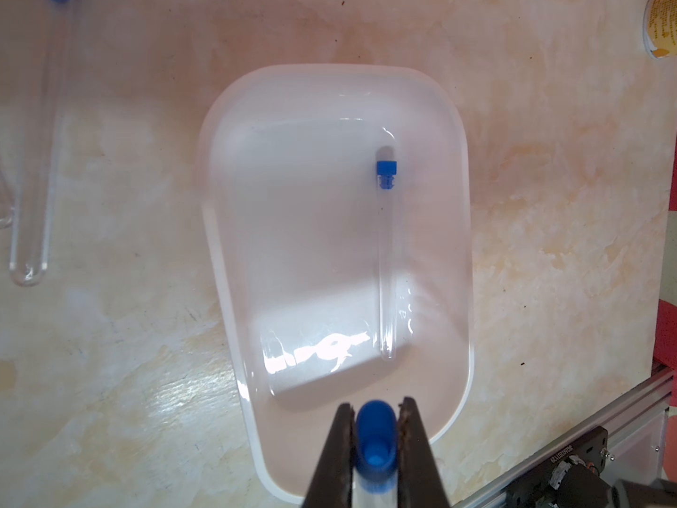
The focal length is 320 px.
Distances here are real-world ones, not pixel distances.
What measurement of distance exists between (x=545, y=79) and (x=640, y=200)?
24.8cm

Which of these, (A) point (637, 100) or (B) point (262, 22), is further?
(A) point (637, 100)

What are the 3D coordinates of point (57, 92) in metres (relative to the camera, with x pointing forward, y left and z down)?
(0.180, 0.150, -0.082)

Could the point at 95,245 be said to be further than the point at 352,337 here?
No

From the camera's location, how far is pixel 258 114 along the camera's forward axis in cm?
21.3

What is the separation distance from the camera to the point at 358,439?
3.27 inches

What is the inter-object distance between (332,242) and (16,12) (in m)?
0.21

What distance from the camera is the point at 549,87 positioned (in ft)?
0.99

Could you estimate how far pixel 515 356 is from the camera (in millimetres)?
356

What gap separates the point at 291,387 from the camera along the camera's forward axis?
0.853ft

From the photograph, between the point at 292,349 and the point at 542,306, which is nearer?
the point at 292,349

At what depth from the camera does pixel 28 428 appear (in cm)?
20.7

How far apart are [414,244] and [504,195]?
0.12 metres

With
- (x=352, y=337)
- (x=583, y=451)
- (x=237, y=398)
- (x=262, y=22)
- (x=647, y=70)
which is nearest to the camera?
(x=262, y=22)

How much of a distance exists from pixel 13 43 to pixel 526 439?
56.2cm

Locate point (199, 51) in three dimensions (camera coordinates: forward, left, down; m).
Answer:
(0.197, 0.085, -0.117)

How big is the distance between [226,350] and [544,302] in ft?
1.14

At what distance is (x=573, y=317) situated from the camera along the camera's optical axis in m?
0.39

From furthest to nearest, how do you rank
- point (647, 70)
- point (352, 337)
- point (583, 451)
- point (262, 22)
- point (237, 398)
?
point (583, 451) > point (647, 70) > point (352, 337) > point (237, 398) > point (262, 22)

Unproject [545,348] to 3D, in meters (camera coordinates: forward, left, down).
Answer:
(0.375, -0.257, 0.109)

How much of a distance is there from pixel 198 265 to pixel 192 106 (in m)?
0.10

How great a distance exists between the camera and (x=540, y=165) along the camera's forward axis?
1.042 feet

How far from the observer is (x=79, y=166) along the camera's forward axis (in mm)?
189
